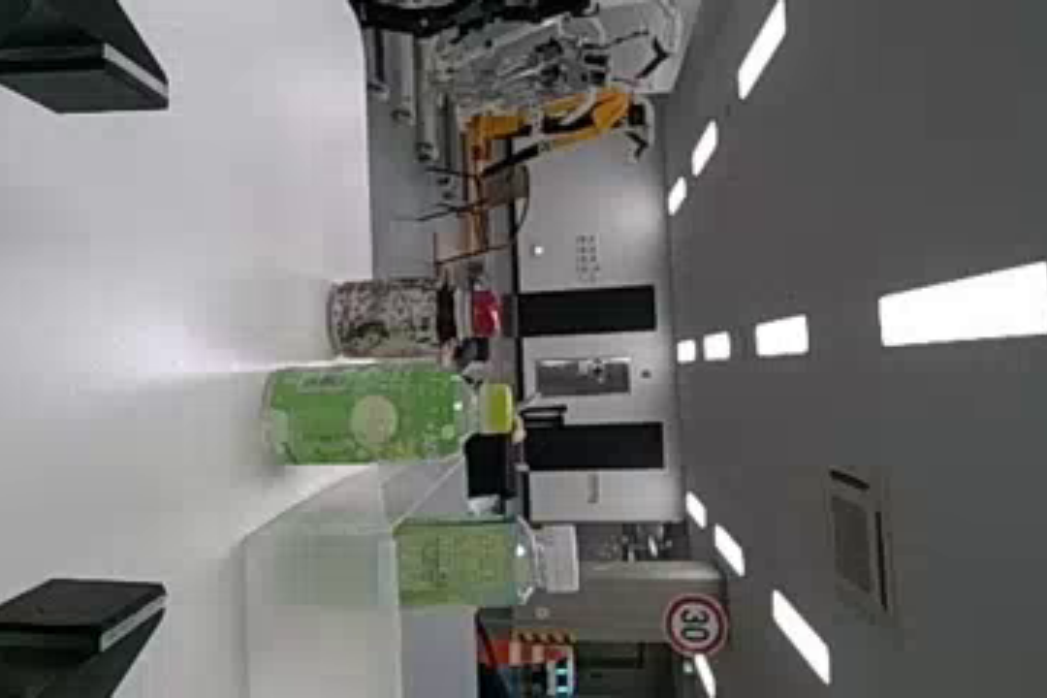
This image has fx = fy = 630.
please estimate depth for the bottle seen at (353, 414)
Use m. It's 0.379 m away.
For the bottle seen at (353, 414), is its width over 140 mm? No.
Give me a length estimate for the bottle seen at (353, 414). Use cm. close to 15.1 cm
